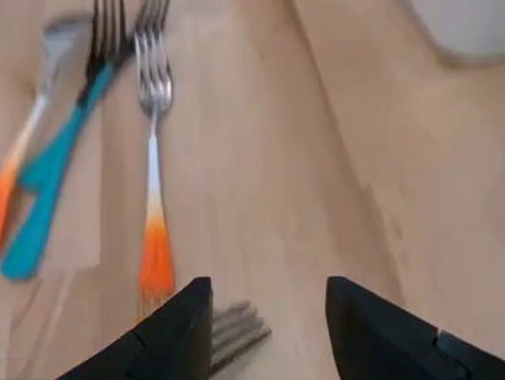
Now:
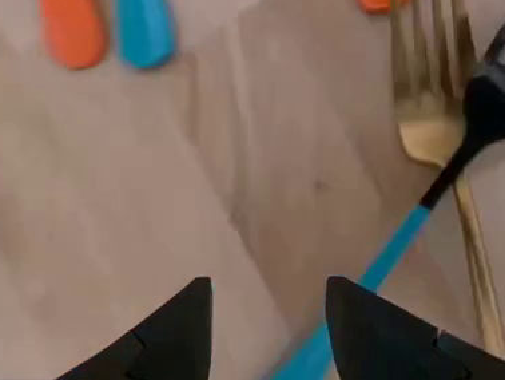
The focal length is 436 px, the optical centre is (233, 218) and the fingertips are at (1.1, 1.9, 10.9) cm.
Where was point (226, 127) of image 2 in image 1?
[33, 335]
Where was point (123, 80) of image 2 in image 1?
out of view
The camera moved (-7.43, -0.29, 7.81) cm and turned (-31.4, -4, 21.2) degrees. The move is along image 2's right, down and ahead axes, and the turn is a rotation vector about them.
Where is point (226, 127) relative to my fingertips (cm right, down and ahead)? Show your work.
Match in image 1: (33, 335)
Lens distortion: small
Corrected for the turn = (33, 335) rotated by (31.4, 4, -21.2) degrees = (84, 152)
Disparity in x = 84 - 226 = -142 px
Pixels from centre = 84 - 233 = -149 px
Depth = (focal length * move right - pixels from centre * move ahead) / disparity = (436 * (-7.43) - (-149) * 7.81) / (-142) = (-3239.48 - (-1163.69)) / (-142) = -2075.79 / (-142) = 14.6 cm
Right of the camera = (x - centre x) * depth / focal length = (226 - 233) * 14.6 / 436 = -0.2 cm
Down from the camera = (y - centre y) * depth / focal length = (127 - 218) * 14.6 / 436 = -3.0 cm
Offset = (right, down, depth) - fingertips = (-0.2, -3.0, 14.6) - (1.1, 1.9, 10.9) = (-1.3, -4.9, 3.7) cm
Would the fingertips close on that exact spot? no
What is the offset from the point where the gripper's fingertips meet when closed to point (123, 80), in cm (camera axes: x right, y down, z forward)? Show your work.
Match in image 1: out of view, so can't triangulate
Depth ≈ 15.2 cm
Right of the camera = (x - centre x) * depth / focal length = (123 - 233) * 15.2 / 436 = -3.8 cm
Down from the camera = (y - centre y) * depth / focal length = (80 - 218) * 15.2 / 436 = -4.8 cm
Offset = (right, down, depth) - fingertips = (-3.8, -4.8, 15.2) - (1.1, 1.9, 10.9) = (-4.9, -6.7, 4.3) cm
Would the fingertips close on that exact spot? no
